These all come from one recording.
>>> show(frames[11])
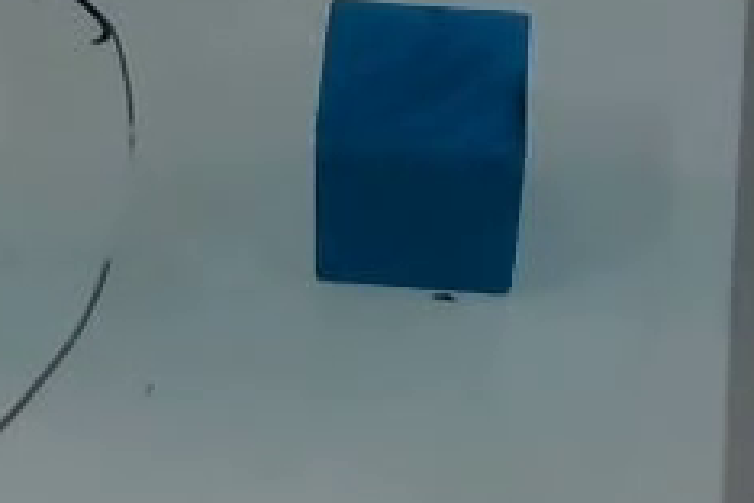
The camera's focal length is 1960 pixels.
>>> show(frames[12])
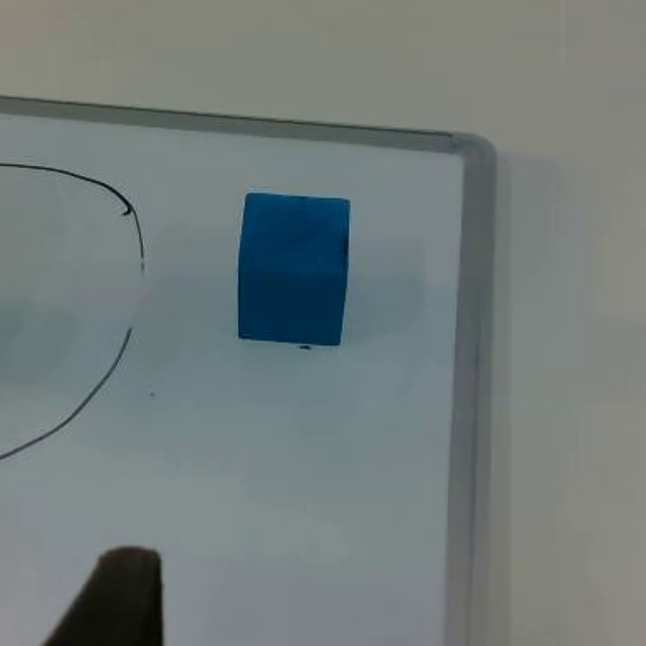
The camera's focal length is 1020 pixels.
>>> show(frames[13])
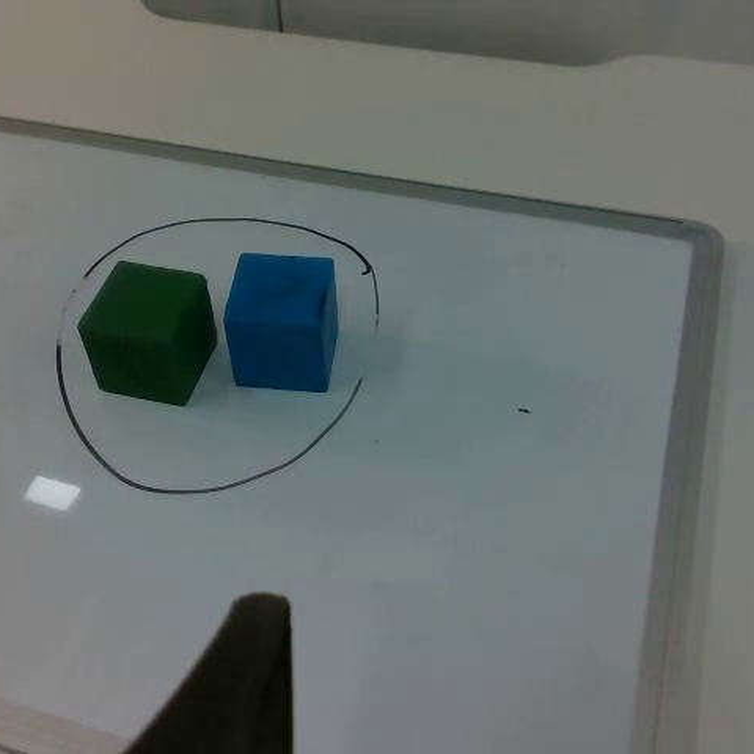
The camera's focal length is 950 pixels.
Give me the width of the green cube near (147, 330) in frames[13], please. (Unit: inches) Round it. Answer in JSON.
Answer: {"result_in": 3}
